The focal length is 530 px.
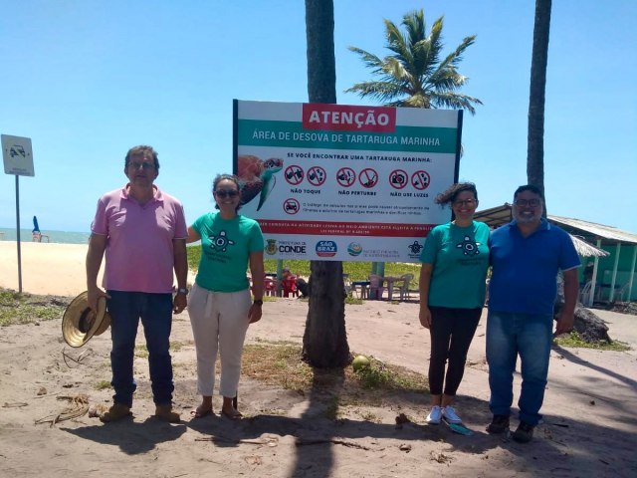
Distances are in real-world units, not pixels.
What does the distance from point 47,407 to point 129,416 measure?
728mm

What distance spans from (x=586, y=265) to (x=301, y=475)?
19.7 metres

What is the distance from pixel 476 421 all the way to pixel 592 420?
1291 millimetres

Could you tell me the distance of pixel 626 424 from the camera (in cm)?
503

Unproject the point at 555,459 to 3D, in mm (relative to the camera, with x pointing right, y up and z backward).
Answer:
(1701, -1580, -3799)

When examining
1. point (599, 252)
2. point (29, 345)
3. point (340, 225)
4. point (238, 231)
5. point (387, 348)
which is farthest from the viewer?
point (599, 252)

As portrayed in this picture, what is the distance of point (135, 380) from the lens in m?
5.18

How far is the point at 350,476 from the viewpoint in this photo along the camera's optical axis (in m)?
3.41

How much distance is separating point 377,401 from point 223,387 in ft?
4.99

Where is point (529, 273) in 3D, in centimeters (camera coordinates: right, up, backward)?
(158, -26, -398)

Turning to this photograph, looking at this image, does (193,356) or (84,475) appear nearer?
(84,475)

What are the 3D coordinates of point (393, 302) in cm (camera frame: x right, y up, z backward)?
(210, -177, -1484)

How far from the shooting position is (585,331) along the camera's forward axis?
33.6 ft

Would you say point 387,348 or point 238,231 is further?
point 387,348

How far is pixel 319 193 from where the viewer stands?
16.9 ft

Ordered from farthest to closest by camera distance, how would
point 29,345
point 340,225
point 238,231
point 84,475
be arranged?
point 29,345, point 340,225, point 238,231, point 84,475

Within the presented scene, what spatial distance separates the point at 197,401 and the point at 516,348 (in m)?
2.77

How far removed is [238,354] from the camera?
425cm

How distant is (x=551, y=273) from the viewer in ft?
13.1

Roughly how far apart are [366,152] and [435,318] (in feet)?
5.92

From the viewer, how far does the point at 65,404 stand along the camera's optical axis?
4.41 metres

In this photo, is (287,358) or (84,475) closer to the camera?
(84,475)

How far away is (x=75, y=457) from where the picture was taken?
346 cm
